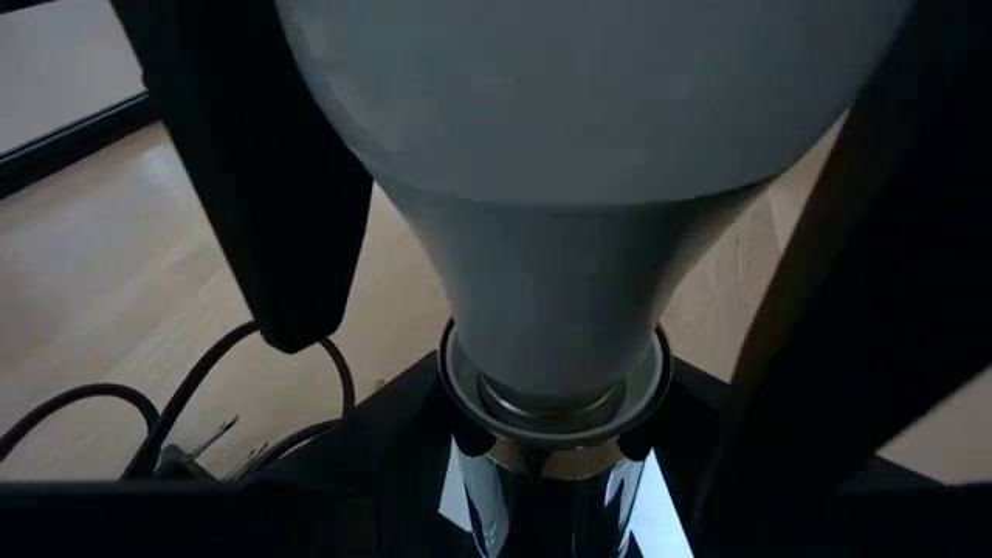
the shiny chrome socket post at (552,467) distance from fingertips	3 cm
